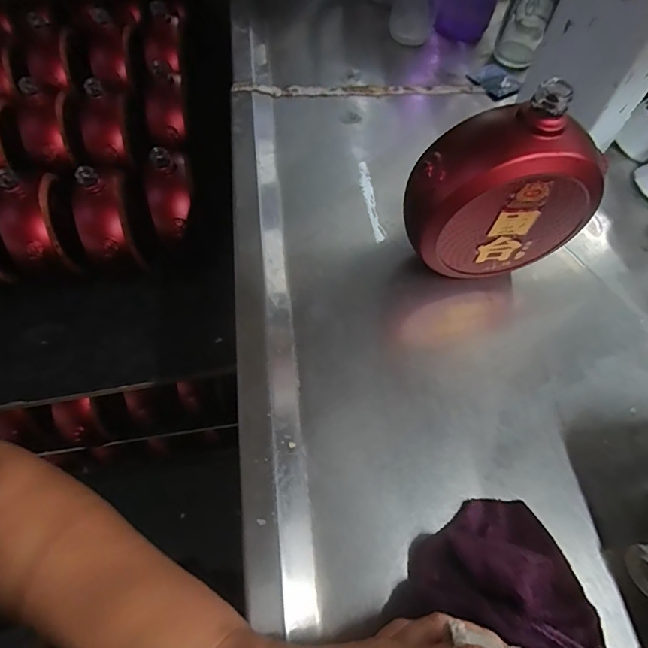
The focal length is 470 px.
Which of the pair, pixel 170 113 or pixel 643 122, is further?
pixel 170 113

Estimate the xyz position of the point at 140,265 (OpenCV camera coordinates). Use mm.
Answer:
(-239, -76, 610)

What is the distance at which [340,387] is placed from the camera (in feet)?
1.155

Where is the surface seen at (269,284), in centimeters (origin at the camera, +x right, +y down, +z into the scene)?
(-4.4, -3.2, 37.8)

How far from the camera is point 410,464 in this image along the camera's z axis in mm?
326

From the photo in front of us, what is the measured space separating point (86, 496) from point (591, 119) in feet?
1.713

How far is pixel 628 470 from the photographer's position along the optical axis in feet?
1.108

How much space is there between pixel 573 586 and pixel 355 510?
13.7 centimetres

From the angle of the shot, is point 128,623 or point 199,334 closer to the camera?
point 128,623

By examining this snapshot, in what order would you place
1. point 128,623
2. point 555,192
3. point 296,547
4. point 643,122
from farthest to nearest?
point 643,122 > point 555,192 > point 296,547 > point 128,623

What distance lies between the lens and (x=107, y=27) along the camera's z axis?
714 mm

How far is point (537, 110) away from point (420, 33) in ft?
1.194

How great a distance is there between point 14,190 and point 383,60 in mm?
466

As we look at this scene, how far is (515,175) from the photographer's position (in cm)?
31.1

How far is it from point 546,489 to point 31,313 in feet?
2.025

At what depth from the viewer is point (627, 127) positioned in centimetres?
49.5

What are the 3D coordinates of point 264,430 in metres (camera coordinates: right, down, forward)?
(-0.041, 0.073, 0.323)

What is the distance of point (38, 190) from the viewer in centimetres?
53.7

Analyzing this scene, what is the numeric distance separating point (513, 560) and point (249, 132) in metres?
0.426

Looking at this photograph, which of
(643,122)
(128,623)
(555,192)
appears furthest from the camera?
(643,122)

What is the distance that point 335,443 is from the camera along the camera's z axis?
1.081 ft

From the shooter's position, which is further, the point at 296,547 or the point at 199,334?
the point at 199,334

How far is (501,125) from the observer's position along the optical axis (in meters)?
0.307
